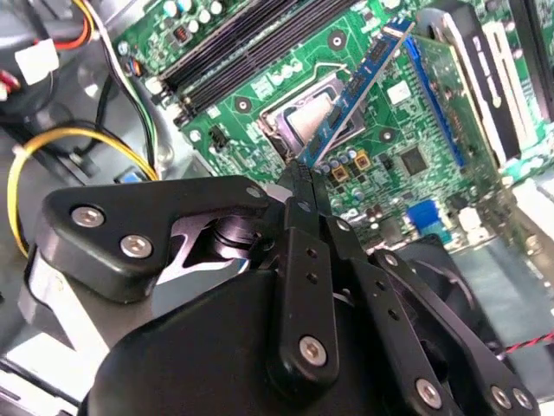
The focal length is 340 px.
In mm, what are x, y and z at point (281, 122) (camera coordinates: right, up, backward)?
(4, 58, -242)

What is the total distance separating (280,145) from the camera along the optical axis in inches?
10.02

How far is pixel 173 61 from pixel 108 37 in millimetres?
41

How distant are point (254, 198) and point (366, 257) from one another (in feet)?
0.143

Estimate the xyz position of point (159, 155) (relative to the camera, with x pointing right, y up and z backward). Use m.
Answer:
(-0.094, 0.040, -0.277)

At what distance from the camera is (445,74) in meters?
0.177

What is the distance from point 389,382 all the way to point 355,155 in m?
0.200

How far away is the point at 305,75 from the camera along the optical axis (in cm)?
22.9

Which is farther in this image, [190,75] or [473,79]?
[190,75]

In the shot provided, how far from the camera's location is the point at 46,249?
0.070 meters

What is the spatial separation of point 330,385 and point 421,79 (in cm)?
21.5

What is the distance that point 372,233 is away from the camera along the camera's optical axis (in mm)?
296

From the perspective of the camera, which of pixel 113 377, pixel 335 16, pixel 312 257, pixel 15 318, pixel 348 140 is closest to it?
pixel 113 377

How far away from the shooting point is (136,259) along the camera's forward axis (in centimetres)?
7.1

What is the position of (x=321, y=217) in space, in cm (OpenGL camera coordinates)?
(1.8, -0.5, -13.3)

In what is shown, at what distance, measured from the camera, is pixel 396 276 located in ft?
0.376

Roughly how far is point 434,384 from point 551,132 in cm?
25.4

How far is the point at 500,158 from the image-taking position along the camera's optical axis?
0.592 ft

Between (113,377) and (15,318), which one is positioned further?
(15,318)

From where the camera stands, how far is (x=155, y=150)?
253 millimetres

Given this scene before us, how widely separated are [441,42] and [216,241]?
0.469 ft

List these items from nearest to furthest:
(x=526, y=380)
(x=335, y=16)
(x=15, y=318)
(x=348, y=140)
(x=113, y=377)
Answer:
(x=113, y=377)
(x=526, y=380)
(x=15, y=318)
(x=335, y=16)
(x=348, y=140)

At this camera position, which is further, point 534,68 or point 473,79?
point 534,68
